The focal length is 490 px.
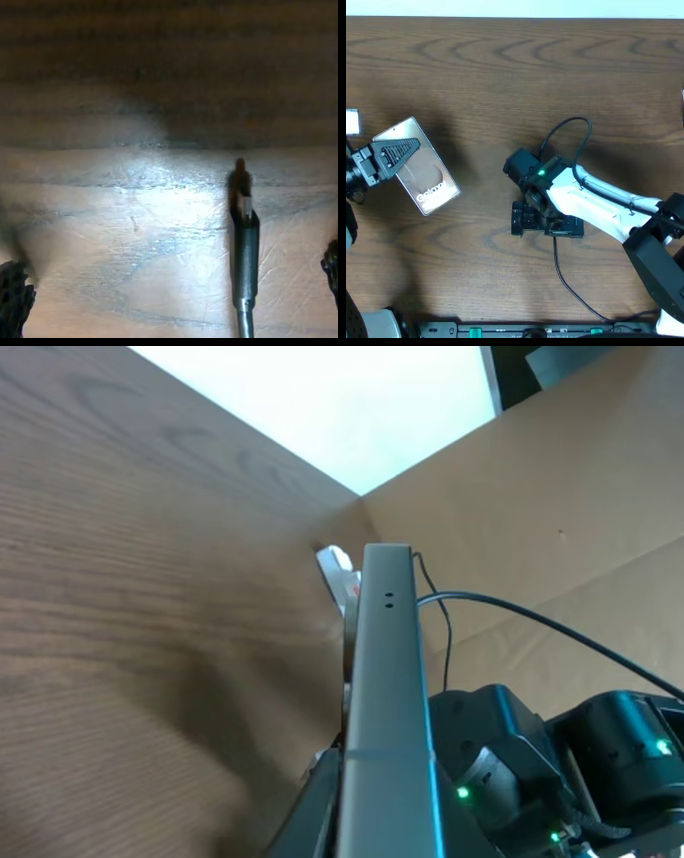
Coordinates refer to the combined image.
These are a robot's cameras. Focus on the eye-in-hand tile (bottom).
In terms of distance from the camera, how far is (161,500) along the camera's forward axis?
0.47 meters

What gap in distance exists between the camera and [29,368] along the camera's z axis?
39.1cm

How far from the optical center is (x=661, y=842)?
23.7 cm

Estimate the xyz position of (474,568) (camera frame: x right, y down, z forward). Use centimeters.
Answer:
(28.8, -7.4, 103.9)

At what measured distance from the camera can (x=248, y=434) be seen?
73.2cm

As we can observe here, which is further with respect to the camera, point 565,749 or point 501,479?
point 501,479

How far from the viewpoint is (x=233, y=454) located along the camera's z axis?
65.9 centimetres

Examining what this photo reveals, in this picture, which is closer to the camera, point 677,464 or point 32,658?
point 32,658

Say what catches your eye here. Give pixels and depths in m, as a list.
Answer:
- phone (390,692): 0.091 m

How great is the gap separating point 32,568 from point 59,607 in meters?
0.03

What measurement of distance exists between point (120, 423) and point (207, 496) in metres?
0.11

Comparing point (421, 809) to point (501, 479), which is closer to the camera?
point (421, 809)

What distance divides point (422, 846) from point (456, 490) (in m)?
1.06

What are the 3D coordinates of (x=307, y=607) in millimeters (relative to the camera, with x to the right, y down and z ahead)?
(-43, 7, 644)

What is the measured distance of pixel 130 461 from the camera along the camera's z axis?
45.0cm

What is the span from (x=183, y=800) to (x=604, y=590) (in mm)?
871

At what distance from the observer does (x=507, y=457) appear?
1.01m

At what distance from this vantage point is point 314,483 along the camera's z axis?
2.994ft
